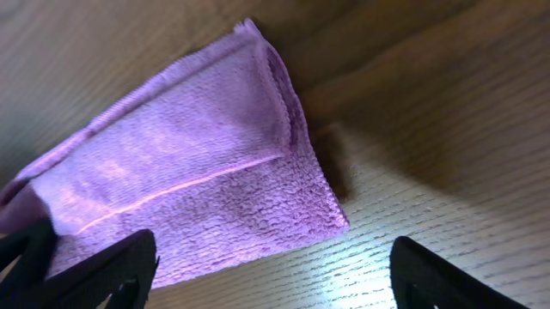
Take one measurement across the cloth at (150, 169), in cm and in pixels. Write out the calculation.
Actual size: about 12.6 cm
Opposite edges: (122, 98), (194, 277)
Size in the image = sqrt((194 - 122)^2 + (277 - 98)^2) = 193 px
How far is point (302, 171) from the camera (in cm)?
14.0
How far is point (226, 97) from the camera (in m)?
0.15
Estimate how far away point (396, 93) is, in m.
0.13
